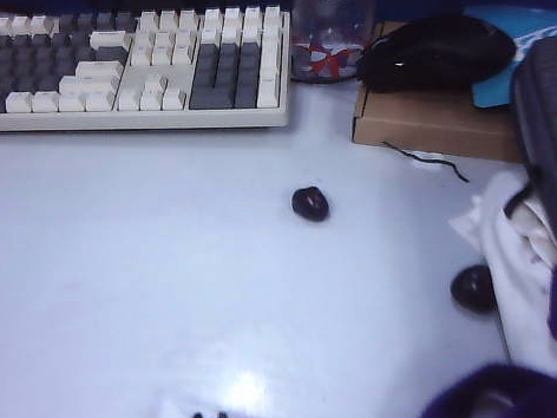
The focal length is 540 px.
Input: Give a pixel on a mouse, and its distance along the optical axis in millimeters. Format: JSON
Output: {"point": [436, 51], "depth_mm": 432}
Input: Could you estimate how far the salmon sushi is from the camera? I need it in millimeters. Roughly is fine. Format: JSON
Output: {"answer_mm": null}
